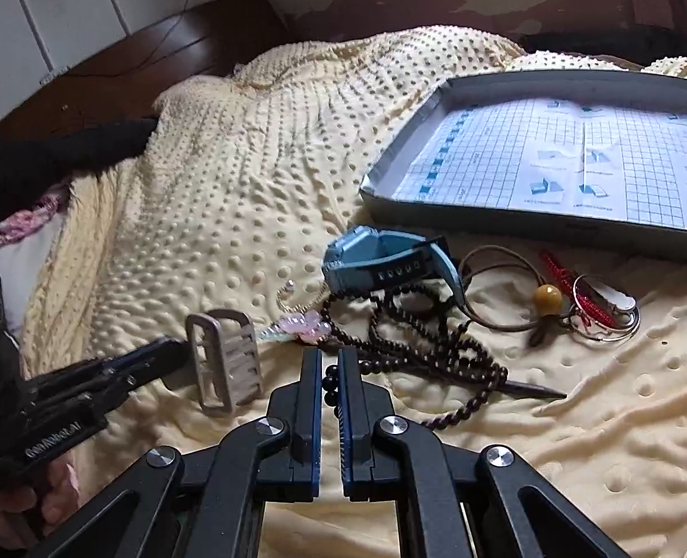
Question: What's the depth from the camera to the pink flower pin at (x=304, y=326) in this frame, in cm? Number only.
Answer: 21

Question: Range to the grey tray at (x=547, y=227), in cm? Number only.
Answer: 19

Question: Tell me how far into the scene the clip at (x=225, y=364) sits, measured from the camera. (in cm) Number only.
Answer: 17

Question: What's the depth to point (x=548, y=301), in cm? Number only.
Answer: 16

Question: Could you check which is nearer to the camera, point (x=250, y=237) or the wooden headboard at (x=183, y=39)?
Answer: point (x=250, y=237)

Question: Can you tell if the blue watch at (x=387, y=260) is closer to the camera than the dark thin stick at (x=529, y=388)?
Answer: no

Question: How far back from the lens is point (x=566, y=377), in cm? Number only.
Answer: 14

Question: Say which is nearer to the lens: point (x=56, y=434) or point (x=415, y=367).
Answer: point (x=56, y=434)

